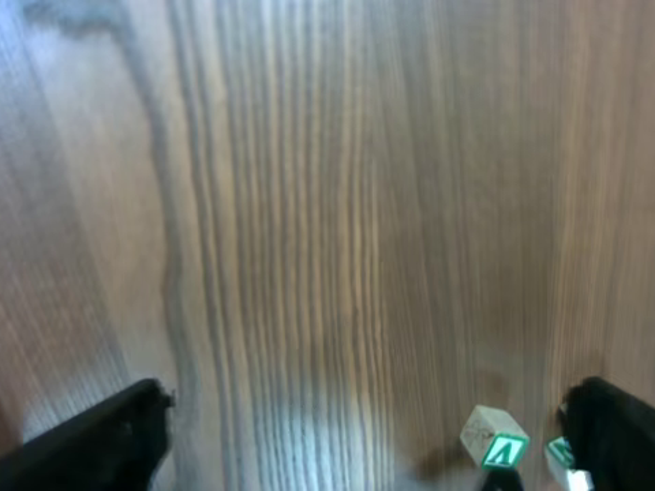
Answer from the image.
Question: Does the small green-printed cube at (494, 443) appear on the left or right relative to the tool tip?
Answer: right

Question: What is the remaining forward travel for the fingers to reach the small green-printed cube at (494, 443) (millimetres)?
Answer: 135

